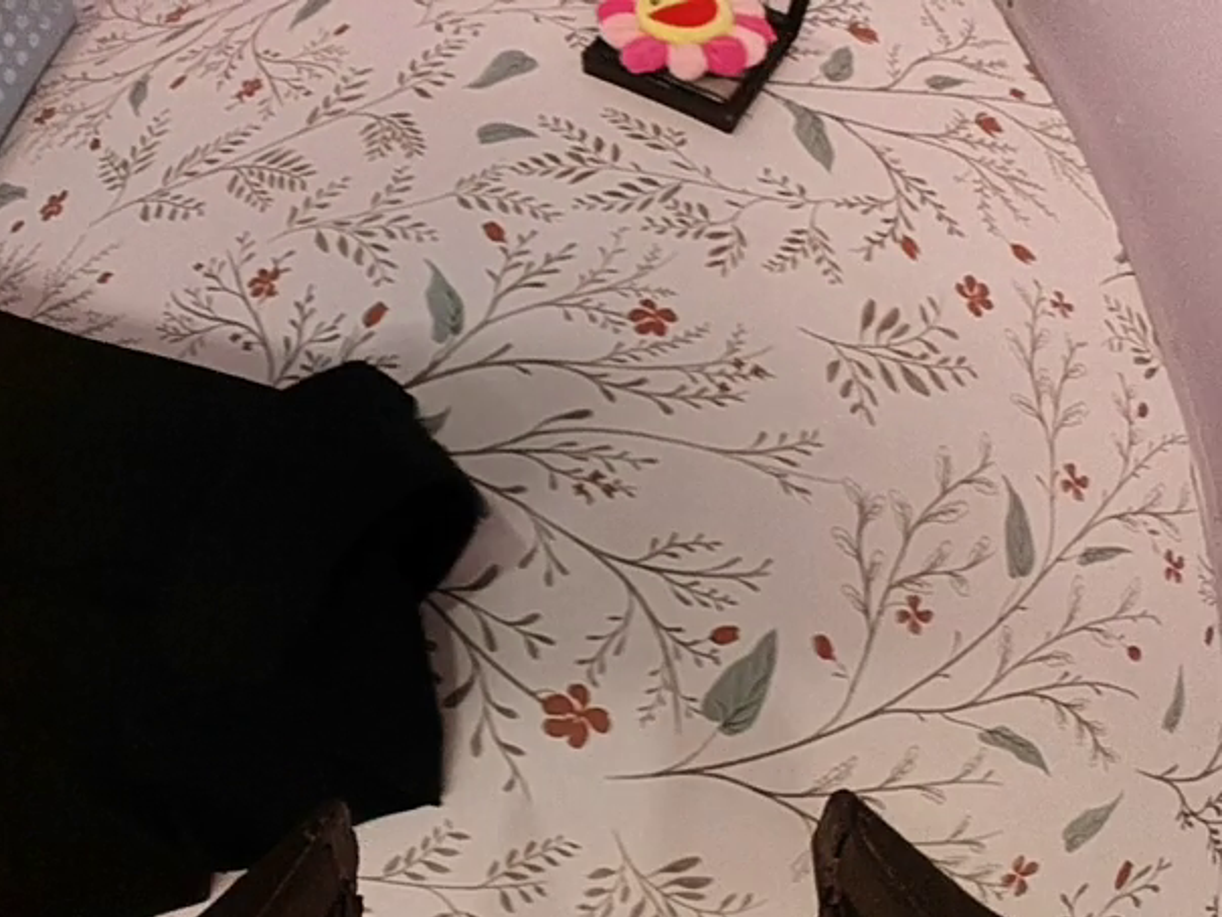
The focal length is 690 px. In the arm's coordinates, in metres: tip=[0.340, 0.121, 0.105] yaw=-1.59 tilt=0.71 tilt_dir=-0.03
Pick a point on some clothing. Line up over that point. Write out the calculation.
Clothing: pixel (130, 608)
Where the gripper would land: (582, 762)
Offset right in the image ≈ -0.147 m
Offset up in the image ≈ 0.041 m
Image right, in the arm's axes = (cos(yaw), sin(yaw)) = (cos(-1.59), sin(-1.59)) = (-0.019, -1.000)
Image up, in the arm's axes = (-sin(yaw), cos(yaw)) = (1.000, -0.019)
Move = offset right × image right + offset up × image up = -0.147 × (-0.019, -1.000) + 0.041 × (1.000, -0.019) = (0.044, 0.146) m
Goal = tip + move = (0.340, 0.121) + (0.044, 0.146) = (0.384, 0.267) m
Distance to move = √(0.044² + 0.146²) = 0.152 m
Already lined up (within 0.02 m)? 0.152 ≥ 0.02, so no
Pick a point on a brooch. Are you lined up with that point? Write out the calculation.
Brooch: pixel (686, 25)
Where the gripper would land: (582, 762)
Offset right in the image ≈ 0.045 m
Offset up in the image ≈ 0.257 m
Image right, in the arm's axes = (cos(yaw), sin(yaw)) = (cos(-1.59), sin(-1.59)) = (-0.019, -1.000)
Image up, in the arm's axes = (-sin(yaw), cos(yaw)) = (1.000, -0.019)
Move = offset right × image right + offset up × image up = 0.045 × (-0.019, -1.000) + 0.257 × (1.000, -0.019) = (0.256, -0.050) m
Goal = tip + move = (0.340, 0.121) + (0.256, -0.050) = (0.596, 0.071) m
Distance to move = √(0.256² + (-0.050)²) = 0.261 m
Lined up (within 0.02 m)? 0.261 ≥ 0.02, so no
